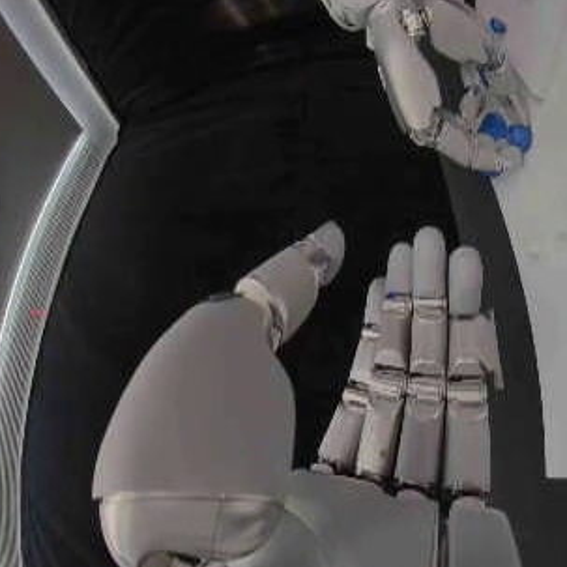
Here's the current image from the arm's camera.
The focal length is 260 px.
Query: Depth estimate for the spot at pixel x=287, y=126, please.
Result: approximately 97 cm
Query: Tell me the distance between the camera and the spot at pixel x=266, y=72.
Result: approximately 123 cm
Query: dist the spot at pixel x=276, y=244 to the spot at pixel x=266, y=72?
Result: approximately 96 cm
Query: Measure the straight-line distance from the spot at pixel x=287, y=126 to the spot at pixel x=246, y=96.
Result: approximately 37 cm
